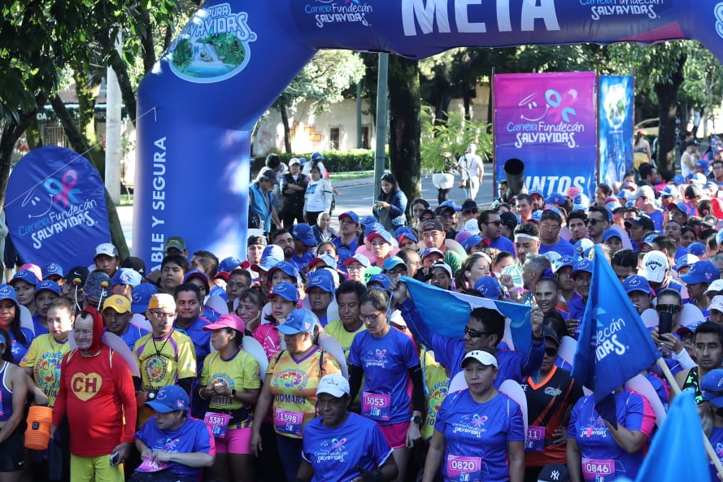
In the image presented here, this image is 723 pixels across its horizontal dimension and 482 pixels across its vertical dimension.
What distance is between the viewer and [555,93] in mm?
18778

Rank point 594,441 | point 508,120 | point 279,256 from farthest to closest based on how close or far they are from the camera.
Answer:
point 508,120 > point 279,256 > point 594,441

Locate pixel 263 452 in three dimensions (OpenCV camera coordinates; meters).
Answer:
(-0.71, 1.52, 8.66)

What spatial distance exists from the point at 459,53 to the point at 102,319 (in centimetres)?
3627

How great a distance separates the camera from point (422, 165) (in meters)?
30.7

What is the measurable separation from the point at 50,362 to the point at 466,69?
121ft

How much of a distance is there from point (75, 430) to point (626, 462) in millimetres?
3727

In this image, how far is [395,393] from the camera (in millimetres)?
7927

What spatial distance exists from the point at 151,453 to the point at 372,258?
448 centimetres

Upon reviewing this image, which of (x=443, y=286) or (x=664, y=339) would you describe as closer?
(x=664, y=339)

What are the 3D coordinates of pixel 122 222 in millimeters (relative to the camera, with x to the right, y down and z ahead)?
(-5570, -433, 28287)

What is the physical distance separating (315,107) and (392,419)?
1778 inches

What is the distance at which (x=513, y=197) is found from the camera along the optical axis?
58.1ft

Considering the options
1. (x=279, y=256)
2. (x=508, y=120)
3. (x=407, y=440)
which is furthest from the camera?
(x=508, y=120)

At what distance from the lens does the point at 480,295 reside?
825 cm

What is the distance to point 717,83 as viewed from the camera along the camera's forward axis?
38970mm

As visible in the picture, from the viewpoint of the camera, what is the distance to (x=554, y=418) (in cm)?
723

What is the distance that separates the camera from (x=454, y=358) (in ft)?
26.0

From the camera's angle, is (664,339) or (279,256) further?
(279,256)

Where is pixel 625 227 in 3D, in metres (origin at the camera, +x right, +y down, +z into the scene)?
(2.92, -0.15, 13.27)

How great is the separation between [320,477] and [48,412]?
7.01ft

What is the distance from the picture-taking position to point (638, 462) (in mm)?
6388

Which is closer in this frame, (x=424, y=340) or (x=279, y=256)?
(x=424, y=340)
